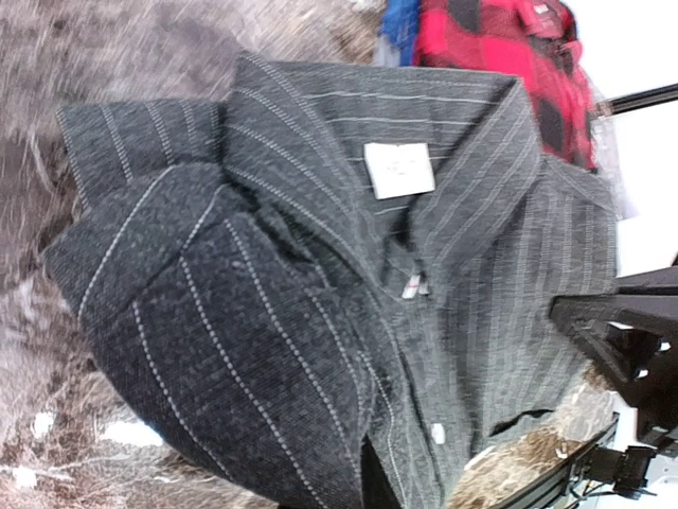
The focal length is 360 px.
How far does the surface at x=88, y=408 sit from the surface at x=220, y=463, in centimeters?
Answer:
12.2
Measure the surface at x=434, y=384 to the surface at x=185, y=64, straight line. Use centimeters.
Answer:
22.3
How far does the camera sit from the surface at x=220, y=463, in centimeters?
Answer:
7.2
